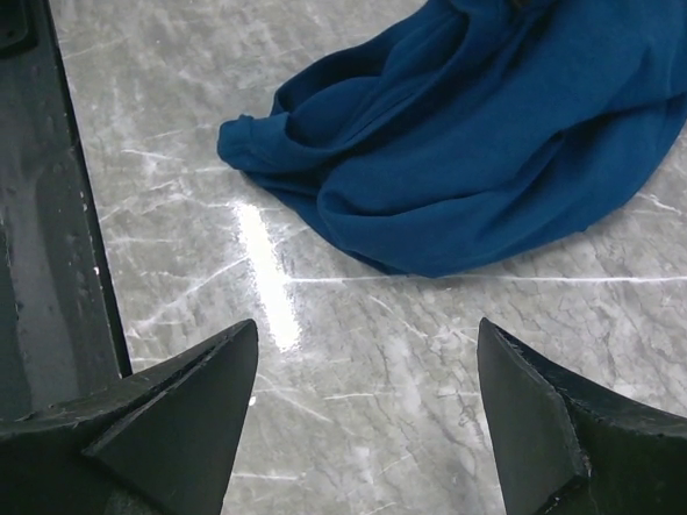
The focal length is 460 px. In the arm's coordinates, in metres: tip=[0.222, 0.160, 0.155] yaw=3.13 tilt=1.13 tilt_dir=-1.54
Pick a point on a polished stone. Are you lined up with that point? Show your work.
Polished stone: pixel (365, 458)
Where the gripper would land if it went straight down: (396, 362)
Error right in the picture ≈ -0.019 m
Error up in the picture ≈ -0.058 m
Picture right, in the arm's axes = (cos(yaw), sin(yaw)) = (cos(3.13), sin(3.13)) = (-1.000, 0.012)
Picture up, in the arm's axes = (-sin(yaw), cos(yaw)) = (-0.012, -1.000)
Move = error right × picture right + error up × picture up = -0.019 × (-1.000, 0.012) + (-0.058) × (-0.012, -1.000) = (0.020, 0.058) m
Goal = tip + move = (0.222, 0.160) + (0.020, 0.058) = (0.242, 0.218) m
Distance to move = √(0.020² + 0.058²) = 0.061 m
Lined up (within 0.02 m)? 0.061 ≥ 0.02, so no
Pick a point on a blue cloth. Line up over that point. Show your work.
Blue cloth: pixel (448, 145)
Where the gripper would land if it went straight down: (396, 362)
Error right in the picture ≈ 0.033 m
Error up in the picture ≈ 0.109 m
Picture right, in the arm's axes = (cos(yaw), sin(yaw)) = (cos(3.13), sin(3.13)) = (-1.000, 0.012)
Picture up, in the arm's axes = (-sin(yaw), cos(yaw)) = (-0.012, -1.000)
Move = error right × picture right + error up × picture up = 0.033 × (-1.000, 0.012) + 0.109 × (-0.012, -1.000) = (-0.034, -0.109) m
Goal = tip + move = (0.222, 0.160) + (-0.034, -0.109) = (0.188, 0.051) m
Distance to move = √((-0.034)² + (-0.109)²) = 0.114 m
Lined up before moving (within 0.02 m)? 0.114 ≥ 0.02, so no
